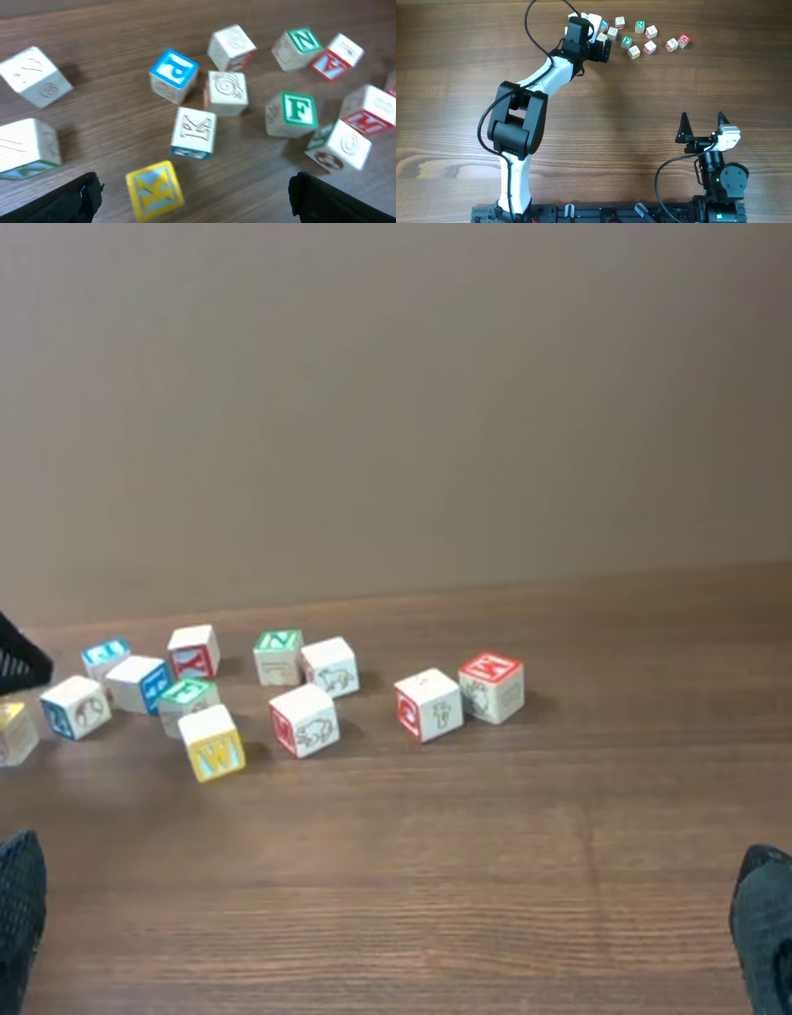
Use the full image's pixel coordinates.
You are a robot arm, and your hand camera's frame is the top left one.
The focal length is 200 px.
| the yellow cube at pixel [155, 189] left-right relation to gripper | Left |
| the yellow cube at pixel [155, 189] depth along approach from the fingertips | 1in |
